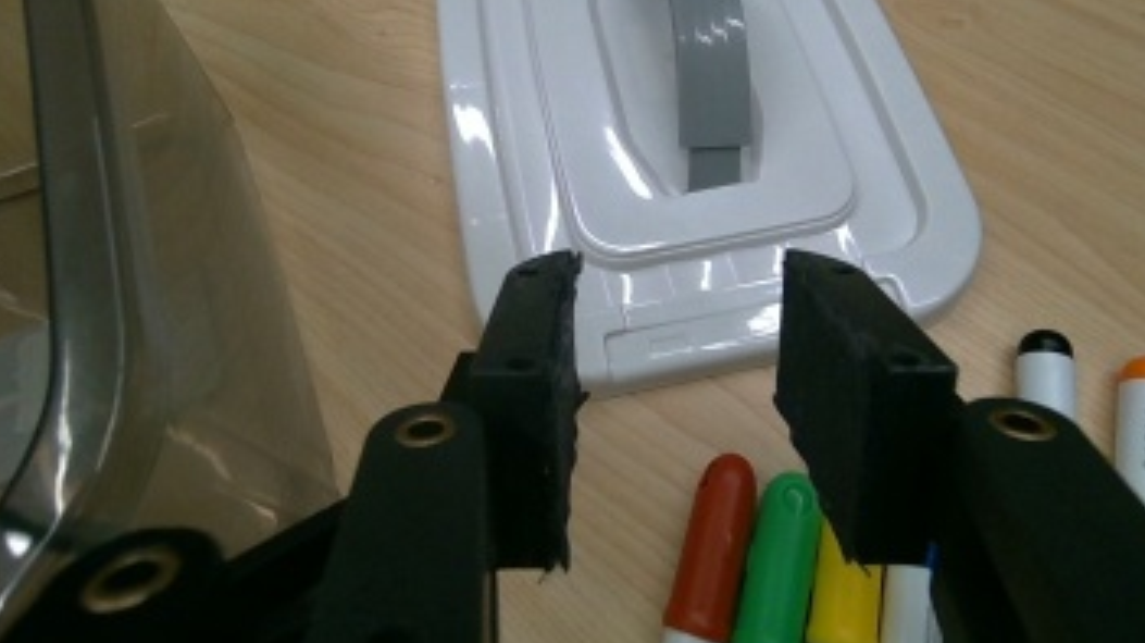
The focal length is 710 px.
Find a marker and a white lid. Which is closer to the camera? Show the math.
Marker: at (699, 615), depth ≈ 17.5 cm
White lid: at (556, 24), depth ≈ 28.0 cm
Compare the depths: 17.5 < 28.0
Closer to the camera: marker
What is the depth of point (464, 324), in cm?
23.0
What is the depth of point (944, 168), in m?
0.240
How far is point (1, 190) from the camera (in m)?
0.262
